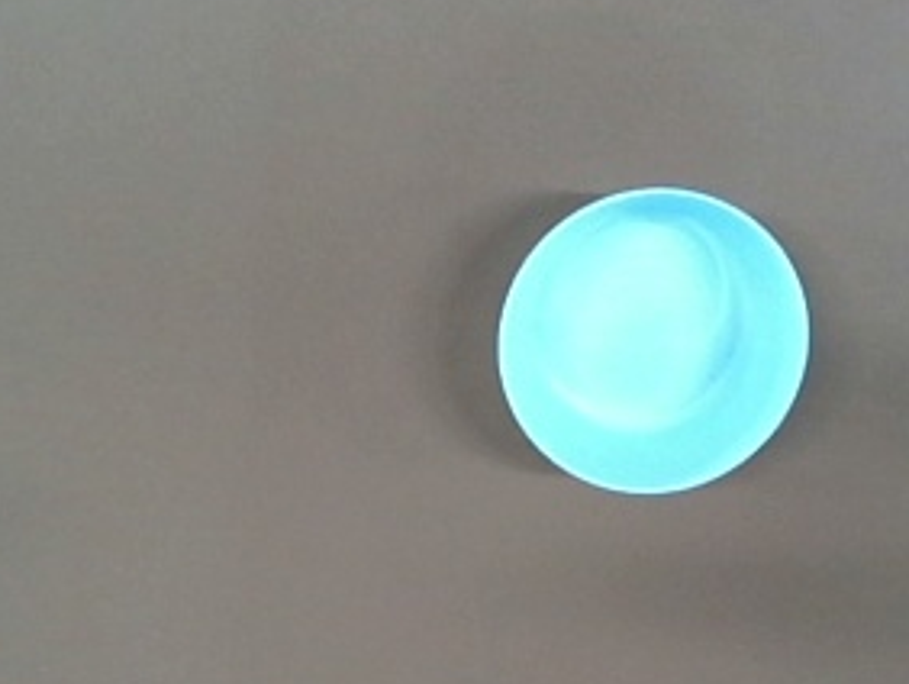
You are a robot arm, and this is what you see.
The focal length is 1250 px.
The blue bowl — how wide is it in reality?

11.9 centimeters

